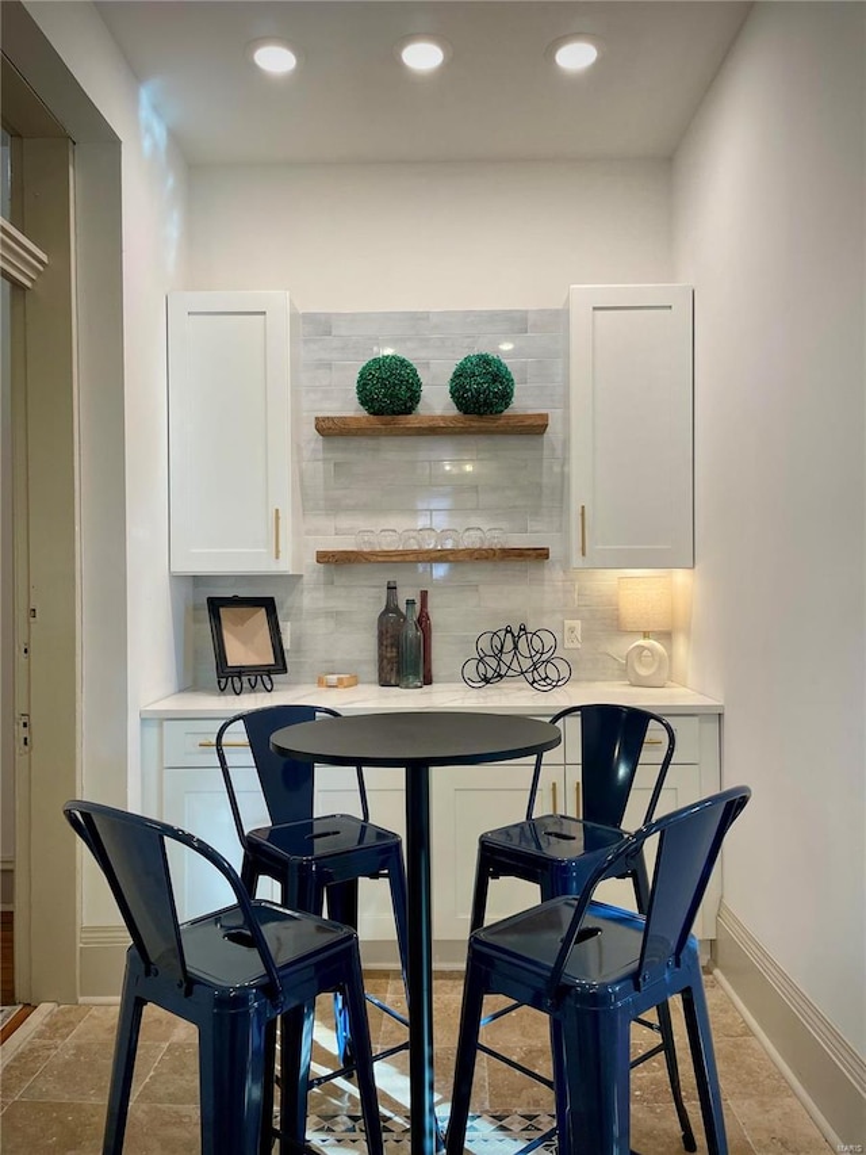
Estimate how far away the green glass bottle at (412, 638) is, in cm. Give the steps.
Edges: (411, 598), (411, 689)
True size ≈ 35.1 cm
Size in the image = 689 - 598 = 91 px
Focal length ≈ 910 px
Depth = focal length * true size / size in the image = 910 * 35.1 / 91 = 351.0 cm
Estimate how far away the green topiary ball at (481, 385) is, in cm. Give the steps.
Edges: (448, 385), (515, 385)
True size ≈ 25.7 cm
Size in the image = 515 - 448 = 67 px
Depth = focal length * true size / size in the image = 910 * 25.7 / 67 = 349.1 cm
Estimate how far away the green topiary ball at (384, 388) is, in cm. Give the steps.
Edges: (355, 385), (422, 385)
True size ≈ 25.7 cm
Size in the image = 422 - 355 = 67 px
Depth = focal length * true size / size in the image = 910 * 25.7 / 67 = 349.1 cm
